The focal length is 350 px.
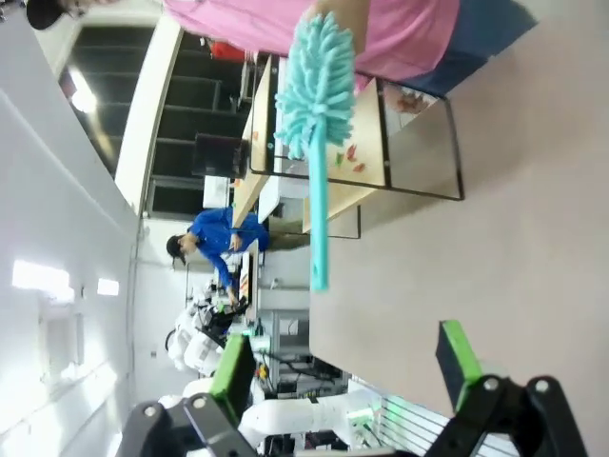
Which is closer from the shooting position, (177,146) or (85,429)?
(85,429)

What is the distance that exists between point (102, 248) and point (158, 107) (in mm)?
3575

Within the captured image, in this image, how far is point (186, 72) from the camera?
6.715 meters

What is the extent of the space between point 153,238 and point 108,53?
4.217m

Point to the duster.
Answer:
(316, 106)

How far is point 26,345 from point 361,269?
2.690m

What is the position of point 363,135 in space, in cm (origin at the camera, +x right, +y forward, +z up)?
(11.1, 56.3, 17.4)

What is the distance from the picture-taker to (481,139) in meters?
0.496

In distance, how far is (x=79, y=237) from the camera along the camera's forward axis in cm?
328.3

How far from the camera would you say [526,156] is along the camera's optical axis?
1.328 ft

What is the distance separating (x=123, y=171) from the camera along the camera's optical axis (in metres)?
6.044

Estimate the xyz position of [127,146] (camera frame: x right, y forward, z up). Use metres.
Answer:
(-3.330, 6.105, 1.810)

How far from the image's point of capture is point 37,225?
2.258 m

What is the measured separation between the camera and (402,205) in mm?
711

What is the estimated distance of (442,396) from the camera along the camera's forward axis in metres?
0.535

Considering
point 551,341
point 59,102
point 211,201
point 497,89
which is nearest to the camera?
point 551,341

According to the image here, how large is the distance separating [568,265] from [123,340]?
21.137 feet

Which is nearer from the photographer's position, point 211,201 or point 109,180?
point 109,180
